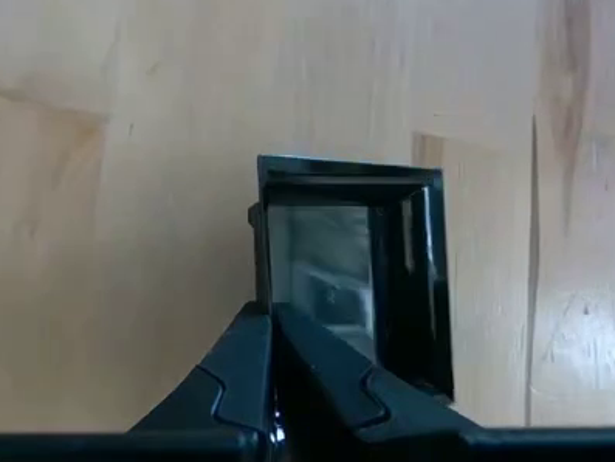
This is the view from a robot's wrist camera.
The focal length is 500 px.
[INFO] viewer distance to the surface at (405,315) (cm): 13.3
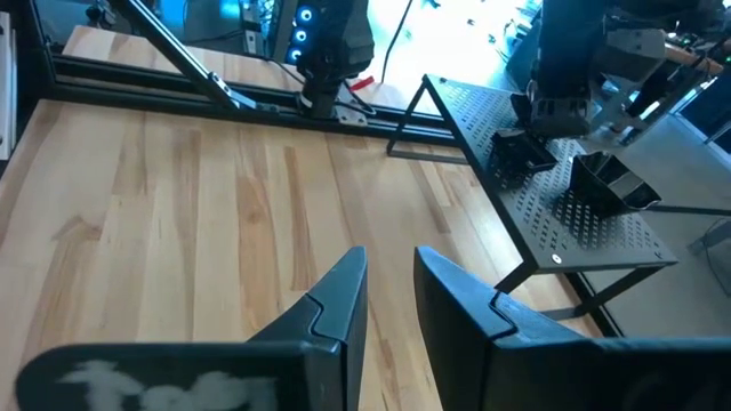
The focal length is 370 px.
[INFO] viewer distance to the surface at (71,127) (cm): 44.6
